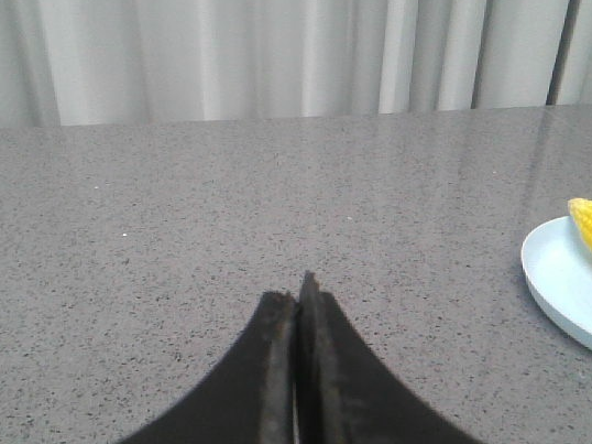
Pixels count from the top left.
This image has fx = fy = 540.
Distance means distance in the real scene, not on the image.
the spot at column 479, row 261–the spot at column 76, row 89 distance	527 millimetres
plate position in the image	column 574, row 288
